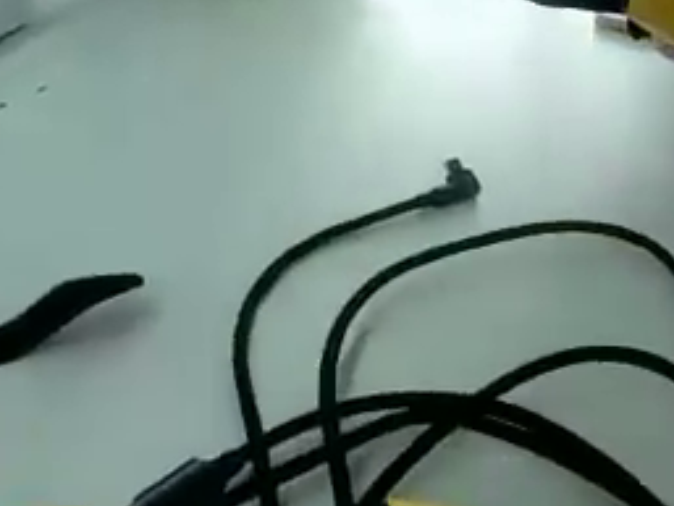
**Question:** Need to know if the surface at (169, 22) is further from the camera than the surface at (292, 237).
**Answer:** yes

**Question:** Tell me which of the surface at (169, 389) and the broad white table at (166, 127) sits nearer to the lens.
**Answer:** the surface at (169, 389)

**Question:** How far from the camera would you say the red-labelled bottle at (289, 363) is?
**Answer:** I can't see the red-labelled bottle here.

**Question:** how far the surface at (431, 161) from the surface at (114, 336)
**Answer:** 15.3 cm

